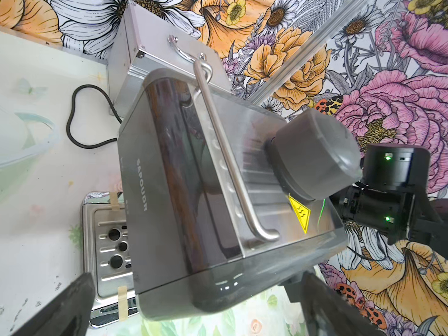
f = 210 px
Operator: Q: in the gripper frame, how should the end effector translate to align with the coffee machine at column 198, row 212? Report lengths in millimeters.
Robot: left: 1 and up: 10
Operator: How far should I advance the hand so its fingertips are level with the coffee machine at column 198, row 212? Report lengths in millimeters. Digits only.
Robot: 37
